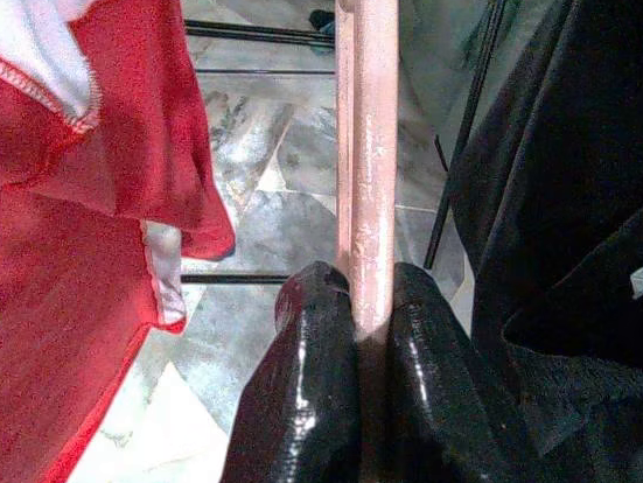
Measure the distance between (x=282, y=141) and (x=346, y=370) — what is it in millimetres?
1102

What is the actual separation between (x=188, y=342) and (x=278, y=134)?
1.827 ft

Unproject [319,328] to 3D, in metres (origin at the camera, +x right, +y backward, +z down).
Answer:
(0.000, -0.068, 0.013)

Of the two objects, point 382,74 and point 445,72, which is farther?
point 445,72

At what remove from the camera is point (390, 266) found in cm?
7.5

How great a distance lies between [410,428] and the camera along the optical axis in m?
0.06

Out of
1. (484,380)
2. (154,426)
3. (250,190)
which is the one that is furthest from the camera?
(250,190)

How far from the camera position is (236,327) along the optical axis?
0.84m

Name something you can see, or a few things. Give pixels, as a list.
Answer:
- pink hanger (365,127)

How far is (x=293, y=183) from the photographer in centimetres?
106.2

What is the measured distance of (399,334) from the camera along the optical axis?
6.9 centimetres

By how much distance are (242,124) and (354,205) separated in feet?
3.66

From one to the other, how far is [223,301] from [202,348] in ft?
0.31

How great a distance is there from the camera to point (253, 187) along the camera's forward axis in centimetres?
103.7

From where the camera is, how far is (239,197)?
101.3 cm

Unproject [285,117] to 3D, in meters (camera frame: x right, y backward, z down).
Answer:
(-0.090, -1.179, -0.308)

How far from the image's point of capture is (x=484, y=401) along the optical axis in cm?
6.1

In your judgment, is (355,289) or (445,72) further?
(445,72)
